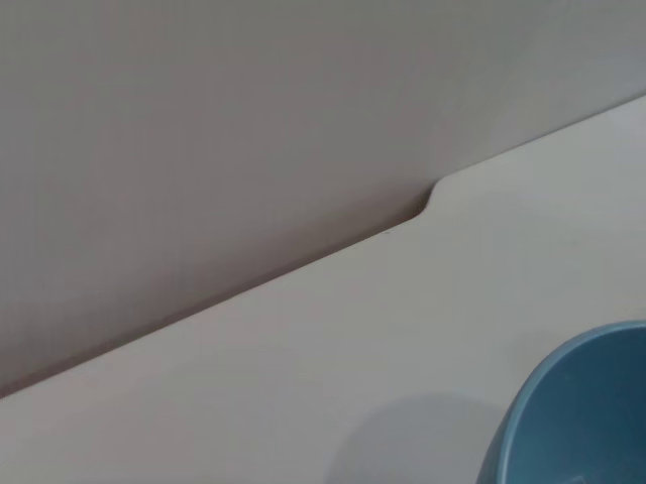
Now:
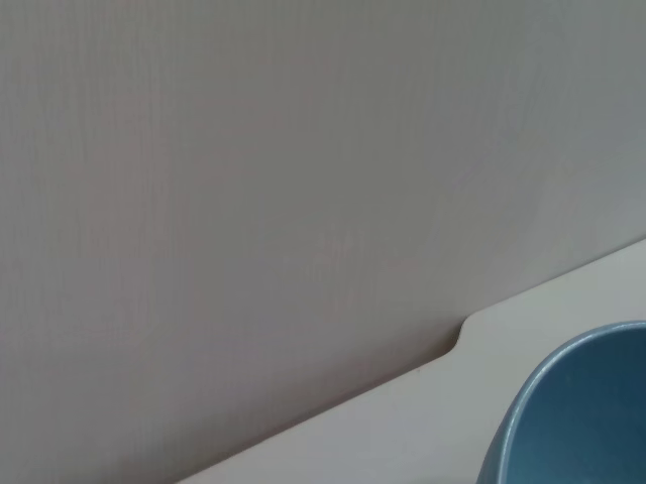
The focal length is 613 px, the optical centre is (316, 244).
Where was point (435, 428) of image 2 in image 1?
[400, 288]
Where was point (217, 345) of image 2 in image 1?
[184, 201]
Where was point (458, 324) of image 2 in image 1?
[428, 187]
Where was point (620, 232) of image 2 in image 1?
[599, 98]
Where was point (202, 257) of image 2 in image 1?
[167, 106]
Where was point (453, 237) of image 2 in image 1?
[435, 96]
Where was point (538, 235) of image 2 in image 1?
[519, 97]
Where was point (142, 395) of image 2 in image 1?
[106, 249]
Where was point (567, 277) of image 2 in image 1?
[541, 143]
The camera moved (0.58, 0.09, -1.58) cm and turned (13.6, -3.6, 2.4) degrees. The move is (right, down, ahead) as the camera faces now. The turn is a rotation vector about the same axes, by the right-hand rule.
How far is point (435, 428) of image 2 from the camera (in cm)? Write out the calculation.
In image 1: (400, 288)
Lens distortion: small
With the camera's turn undone = (400, 288) rotated by (-13.6, 3.6, -2.4) degrees = (450, 436)
Shift in x = 450 - 435 = 15 px
Pixels from centre = 450 - 316 = 134 px
Depth = (focal length × move right - pixels from centre × move ahead) / shift = (613 × 0.58 - 134 × (-1.58)) / 15 = (355.54 - (-211.72)) / 15 = 567.26 / 15 = 37.8 cm
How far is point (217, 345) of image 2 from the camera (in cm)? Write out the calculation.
In image 1: (184, 201)
Lens distortion: small
With the camera's turn undone = (184, 201) rotated by (-13.6, 3.6, -2.4) degrees = (224, 352)
Shift in x = 224 - 217 = 7 px, too small to triangulate
Depth by eye ≈ 33.5 cm
